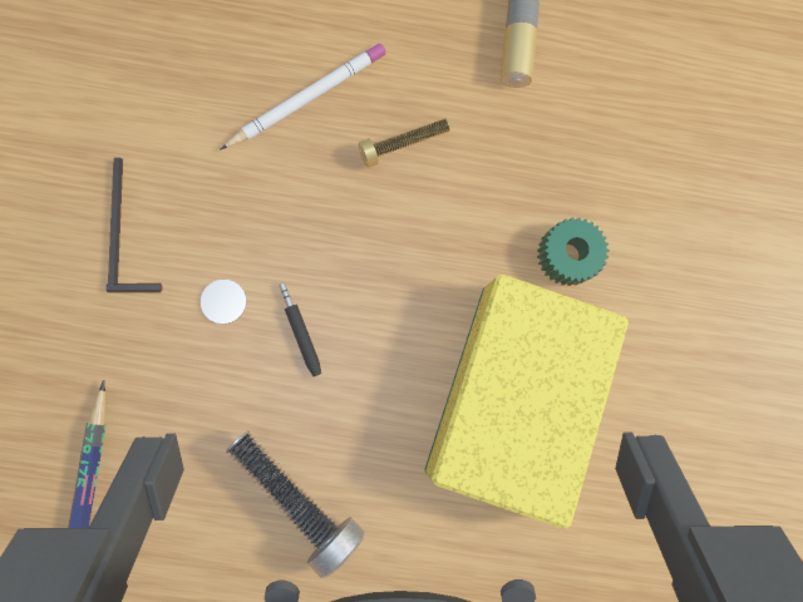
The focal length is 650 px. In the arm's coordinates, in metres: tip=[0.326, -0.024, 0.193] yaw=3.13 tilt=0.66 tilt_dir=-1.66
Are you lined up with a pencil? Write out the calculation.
Pencil: pixel (89, 463)
Spot straight below the gripper: (377, 416)
Gap right in the picture ≈ -0.146 m
Gap up in the picture ≈ -0.023 m
Picture right, in the arm's axes = (cos(yaw), sin(yaw)) = (cos(3.13), sin(3.13)) = (-1.000, 0.012)
Picture up, in the arm's axes = (-sin(yaw), cos(yaw)) = (-0.012, -1.000)
Move = gap right * picture right + gap up * picture up = -0.146 * (-1.000, 0.012) + (-0.023) * (-0.012, -1.000) = (0.146, 0.021) m
Target = tip + move = (0.326, -0.024) + (0.146, 0.021) = (0.472, -0.003) m
Distance to move = sqrt(0.146^2 + 0.021^2) = 0.148 m
Lined up (within 0.02 m)? 0.148 >= 0.02, so no
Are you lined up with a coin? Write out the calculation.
Coin: pixel (223, 301)
Spot straight below the gripper: (377, 416)
Gap right in the picture ≈ -0.083 m
Gap up in the picture ≈ 0.061 m
Picture right, in the arm's axes = (cos(yaw), sin(yaw)) = (cos(3.13), sin(3.13)) = (-1.000, 0.012)
Picture up, in the arm's axes = (-sin(yaw), cos(yaw)) = (-0.012, -1.000)
Move = gap right * picture right + gap up * picture up = -0.083 * (-1.000, 0.012) + 0.061 * (-0.012, -1.000) = (0.082, -0.062) m
Target = tip + move = (0.326, -0.024) + (0.082, -0.062) = (0.408, -0.086) m
Distance to move = sqrt(0.082^2 + (-0.062)^2) = 0.103 m
Lined up (within 0.02 m)? 0.103 >= 0.02, so no
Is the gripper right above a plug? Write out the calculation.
Plug: pixel (301, 334)
Spot straight below the gripper: (377, 416)
Gap right in the picture ≈ -0.041 m
Gap up in the picture ≈ 0.044 m
Picture right, in the arm's axes = (cos(yaw), sin(yaw)) = (cos(3.13), sin(3.13)) = (-1.000, 0.012)
Picture up, in the arm's axes = (-sin(yaw), cos(yaw)) = (-0.012, -1.000)
Move = gap right * picture right + gap up * picture up = -0.041 * (-1.000, 0.012) + 0.044 * (-0.012, -1.000) = (0.040, -0.044) m
Target = tip + move = (0.326, -0.024) + (0.040, -0.044) = (0.366, -0.068) m
Distance to move = sqrt(0.040^2 + (-0.044)^2) = 0.059 m
Lined up (within 0.02 m)? 0.059 >= 0.02, so no
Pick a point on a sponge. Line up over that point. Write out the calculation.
Sponge: pixel (527, 400)
Spot straight below the gripper: (377, 416)
Gap right in the picture ≈ 0.073 m
Gap up in the picture ≈ 0.008 m
Picture right, in the arm's axes = (cos(yaw), sin(yaw)) = (cos(3.13), sin(3.13)) = (-1.000, 0.012)
Picture up, in the arm's axes = (-sin(yaw), cos(yaw)) = (-0.012, -1.000)
Move = gap right * picture right + gap up * picture up = 0.073 * (-1.000, 0.012) + 0.008 * (-0.012, -1.000) = (-0.073, -0.007) m
Target = tip + move = (0.326, -0.024) + (-0.073, -0.007) = (0.253, -0.031) m
Distance to move = sqrt((-0.073)^2 + (-0.007)^2) = 0.073 m
Lined up before the move (within 0.02 m)? 0.073 >= 0.02, so no
